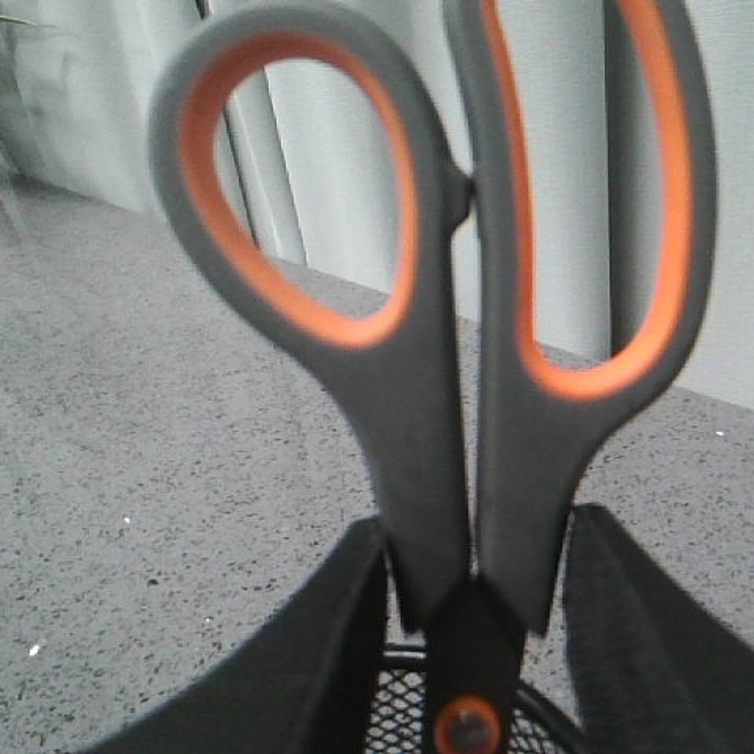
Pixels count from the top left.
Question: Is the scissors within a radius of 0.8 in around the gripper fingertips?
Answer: No

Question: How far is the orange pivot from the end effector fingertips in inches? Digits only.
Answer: 0.9

